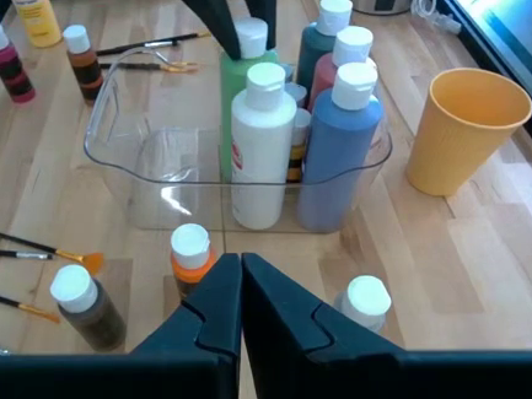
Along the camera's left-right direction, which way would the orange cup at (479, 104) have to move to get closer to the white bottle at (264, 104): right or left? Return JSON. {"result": "left"}
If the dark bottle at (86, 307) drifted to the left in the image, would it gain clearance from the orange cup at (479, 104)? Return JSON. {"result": "yes"}
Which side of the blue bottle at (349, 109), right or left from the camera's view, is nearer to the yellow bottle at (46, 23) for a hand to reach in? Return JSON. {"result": "left"}
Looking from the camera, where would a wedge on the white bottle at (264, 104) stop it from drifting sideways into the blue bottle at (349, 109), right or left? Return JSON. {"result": "right"}
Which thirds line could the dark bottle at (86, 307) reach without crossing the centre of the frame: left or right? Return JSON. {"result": "left"}
